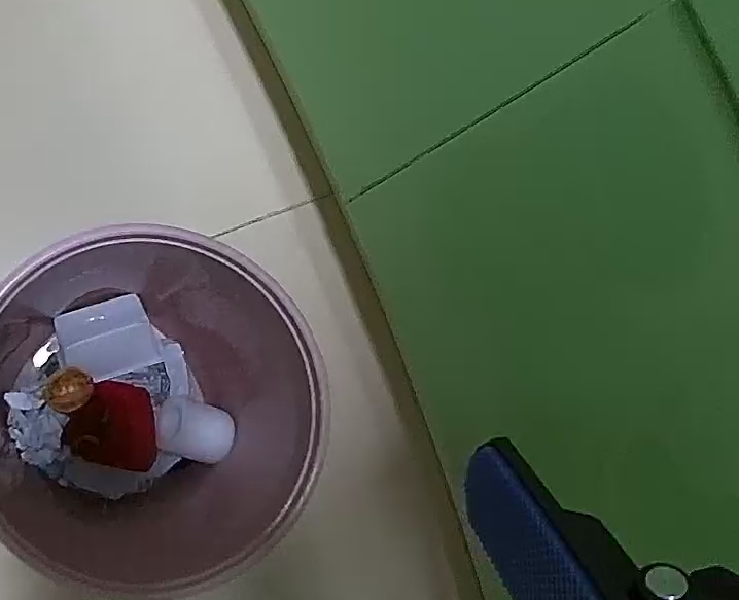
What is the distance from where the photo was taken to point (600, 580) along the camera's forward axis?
79mm

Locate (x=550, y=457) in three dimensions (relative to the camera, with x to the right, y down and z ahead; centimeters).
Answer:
(13.9, 11.5, 45.0)

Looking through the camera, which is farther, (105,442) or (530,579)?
(105,442)

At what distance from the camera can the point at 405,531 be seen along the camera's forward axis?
0.621 metres

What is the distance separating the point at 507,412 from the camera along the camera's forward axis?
47.9 centimetres

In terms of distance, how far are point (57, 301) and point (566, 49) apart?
0.330m

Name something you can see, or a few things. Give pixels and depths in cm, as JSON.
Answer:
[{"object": "white box", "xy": [108, 334], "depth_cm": 43.9}, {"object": "white cup", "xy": [203, 429], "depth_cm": 45.4}, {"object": "small brown walnut-like shell", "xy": [69, 390], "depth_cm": 40.9}, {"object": "round pink trash bin", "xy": [281, 307], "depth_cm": 36.3}]

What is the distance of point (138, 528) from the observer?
1.357ft

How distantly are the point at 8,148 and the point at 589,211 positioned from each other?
1.541 ft

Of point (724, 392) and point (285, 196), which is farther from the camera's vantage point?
point (285, 196)

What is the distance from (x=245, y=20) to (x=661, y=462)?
0.564 m

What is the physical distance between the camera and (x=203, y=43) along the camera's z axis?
58.7cm

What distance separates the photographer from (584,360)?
393mm

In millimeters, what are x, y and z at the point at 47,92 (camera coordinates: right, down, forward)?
(-288, -194, 502)

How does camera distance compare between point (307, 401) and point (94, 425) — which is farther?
point (94, 425)

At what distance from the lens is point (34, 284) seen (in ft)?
0.988

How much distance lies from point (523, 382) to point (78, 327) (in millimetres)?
328

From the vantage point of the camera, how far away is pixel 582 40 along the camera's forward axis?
0.300 metres
